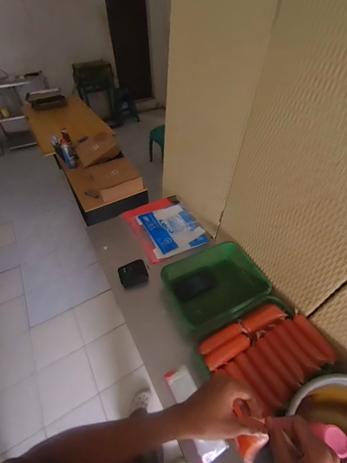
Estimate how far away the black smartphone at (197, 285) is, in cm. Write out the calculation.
Edges: (174, 295), (214, 275)
Real size parallel to the image plane ≈ 17.5 cm
Apparent size = √((214 − 174)² + (295 − 275)²) = 45 px
Focal length ≈ 230 px
Distance = focal length × real size / apparent size = 230 × 17.5 / 45 = 89.4 cm
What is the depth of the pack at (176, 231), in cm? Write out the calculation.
Edges: (152, 250), (205, 231)
Real size parallel to the image plane ≈ 26.6 cm
Apparent size = √((205 − 152)² + (250 − 231)²) = 56 px
Distance = focal length × real size / apparent size = 230 × 26.6 / 56 = 109.2 cm
